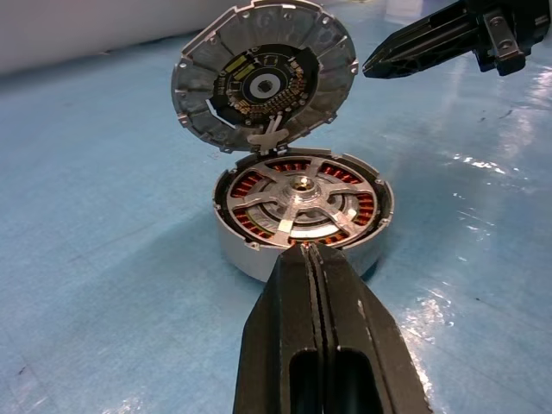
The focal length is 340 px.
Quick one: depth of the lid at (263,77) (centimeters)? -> 15.5 centimetres
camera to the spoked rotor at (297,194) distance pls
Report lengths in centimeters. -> 17.4 centimetres
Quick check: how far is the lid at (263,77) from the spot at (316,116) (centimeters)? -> 4.0 centimetres
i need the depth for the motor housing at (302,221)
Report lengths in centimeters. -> 16.6 centimetres
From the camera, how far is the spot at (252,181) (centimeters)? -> 18.6 centimetres
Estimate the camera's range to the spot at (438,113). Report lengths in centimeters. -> 33.3 centimetres
